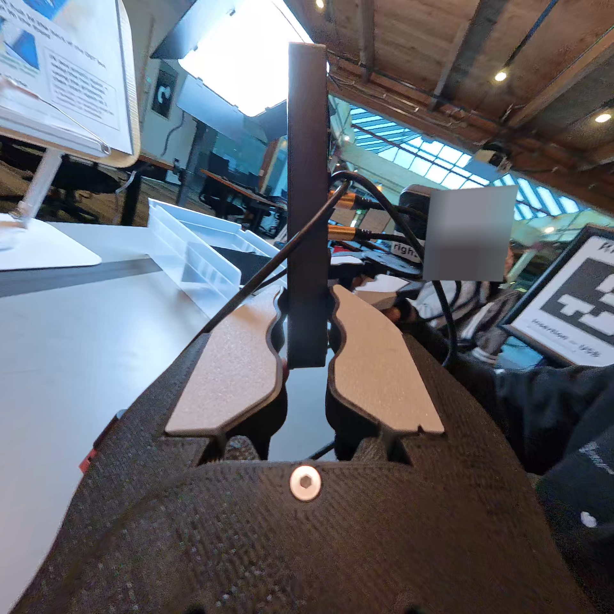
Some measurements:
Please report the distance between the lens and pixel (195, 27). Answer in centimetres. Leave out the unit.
46.1
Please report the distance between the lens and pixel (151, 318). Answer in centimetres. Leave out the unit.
34.0
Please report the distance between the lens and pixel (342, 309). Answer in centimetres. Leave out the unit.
10.7
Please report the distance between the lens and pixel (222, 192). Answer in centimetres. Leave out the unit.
348.9
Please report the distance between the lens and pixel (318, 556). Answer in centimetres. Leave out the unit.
4.1
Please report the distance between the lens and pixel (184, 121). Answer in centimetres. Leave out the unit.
491.1
